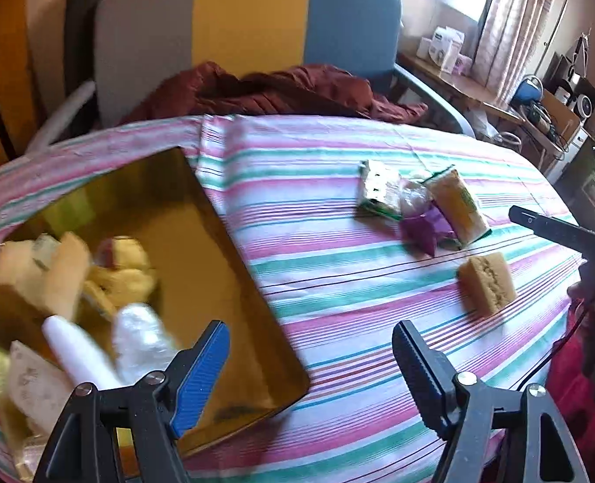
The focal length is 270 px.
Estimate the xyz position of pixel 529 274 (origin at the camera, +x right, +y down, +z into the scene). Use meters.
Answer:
(0.353, 0.047, 0.296)

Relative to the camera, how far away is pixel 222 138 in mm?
388

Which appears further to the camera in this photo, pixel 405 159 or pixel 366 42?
pixel 366 42

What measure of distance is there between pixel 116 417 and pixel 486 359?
1.003ft

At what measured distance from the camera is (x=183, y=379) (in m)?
0.073

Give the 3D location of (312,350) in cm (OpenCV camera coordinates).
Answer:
(1.1, 8.9, 20.7)

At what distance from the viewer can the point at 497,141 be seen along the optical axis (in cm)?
94.1

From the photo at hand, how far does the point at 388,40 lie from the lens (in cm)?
77.2

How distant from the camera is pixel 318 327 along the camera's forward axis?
220mm

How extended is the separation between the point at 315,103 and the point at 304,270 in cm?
39.9

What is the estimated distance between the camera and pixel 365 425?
17.0 cm

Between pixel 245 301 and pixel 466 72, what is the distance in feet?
5.424

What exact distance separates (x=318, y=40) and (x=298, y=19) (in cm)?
10.3

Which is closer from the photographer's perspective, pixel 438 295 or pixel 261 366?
pixel 261 366

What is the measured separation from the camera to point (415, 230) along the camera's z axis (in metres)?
0.291

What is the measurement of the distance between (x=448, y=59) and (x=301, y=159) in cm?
116.3

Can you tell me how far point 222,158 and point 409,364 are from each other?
0.348m

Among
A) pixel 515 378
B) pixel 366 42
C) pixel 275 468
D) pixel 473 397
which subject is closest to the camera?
pixel 473 397

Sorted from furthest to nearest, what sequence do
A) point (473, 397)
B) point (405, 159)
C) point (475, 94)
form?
point (475, 94)
point (405, 159)
point (473, 397)

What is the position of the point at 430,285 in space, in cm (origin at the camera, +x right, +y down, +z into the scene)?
(14.2, 4.7, 26.2)

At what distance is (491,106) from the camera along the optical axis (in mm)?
792

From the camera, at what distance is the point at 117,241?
188 millimetres

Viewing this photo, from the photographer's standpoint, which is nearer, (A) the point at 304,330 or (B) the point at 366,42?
(A) the point at 304,330
